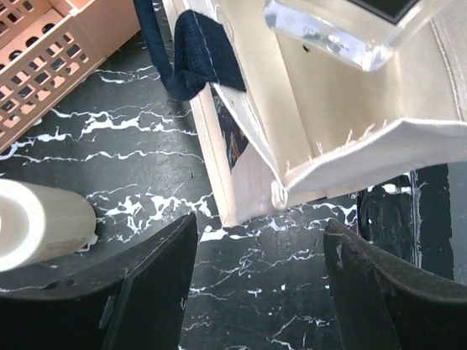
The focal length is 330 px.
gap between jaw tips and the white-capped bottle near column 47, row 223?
about 194 millimeters
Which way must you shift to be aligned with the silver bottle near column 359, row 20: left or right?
right
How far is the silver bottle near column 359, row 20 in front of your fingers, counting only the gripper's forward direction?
about 98 millimeters
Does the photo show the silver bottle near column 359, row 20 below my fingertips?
no
